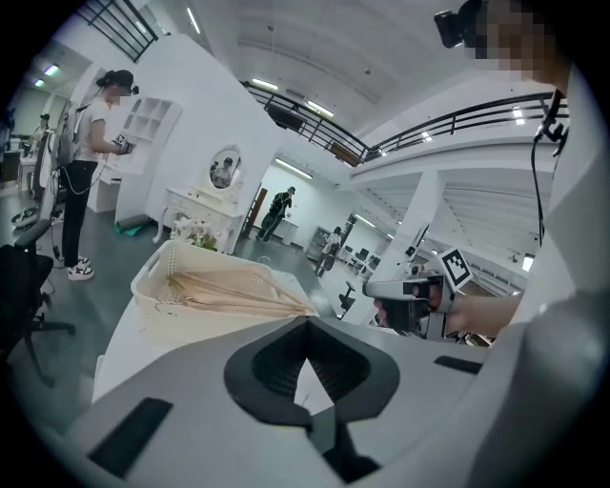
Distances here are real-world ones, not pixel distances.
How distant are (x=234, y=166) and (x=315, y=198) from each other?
2927 millimetres

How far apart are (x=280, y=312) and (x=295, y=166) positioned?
4.376m

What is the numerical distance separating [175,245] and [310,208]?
13.933 ft

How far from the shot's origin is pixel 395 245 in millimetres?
1559

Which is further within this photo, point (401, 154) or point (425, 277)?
point (401, 154)

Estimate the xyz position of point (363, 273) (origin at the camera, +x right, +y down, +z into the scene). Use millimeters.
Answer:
(1983, 888, 4566)

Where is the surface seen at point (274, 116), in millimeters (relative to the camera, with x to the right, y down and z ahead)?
(-780, -3360, 2930)

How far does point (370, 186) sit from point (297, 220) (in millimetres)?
2298

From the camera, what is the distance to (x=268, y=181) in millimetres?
3876

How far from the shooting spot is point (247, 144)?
1.709m

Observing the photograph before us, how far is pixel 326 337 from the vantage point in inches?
3.18

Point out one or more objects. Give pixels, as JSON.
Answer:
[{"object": "basket", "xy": [153, 283]}]

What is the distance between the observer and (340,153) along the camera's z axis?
11.229ft

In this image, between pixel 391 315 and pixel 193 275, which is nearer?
pixel 391 315

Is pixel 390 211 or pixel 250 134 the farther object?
pixel 390 211

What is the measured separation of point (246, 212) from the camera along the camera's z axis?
2018 millimetres

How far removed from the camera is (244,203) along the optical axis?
1.956 metres

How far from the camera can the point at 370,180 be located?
2.672m
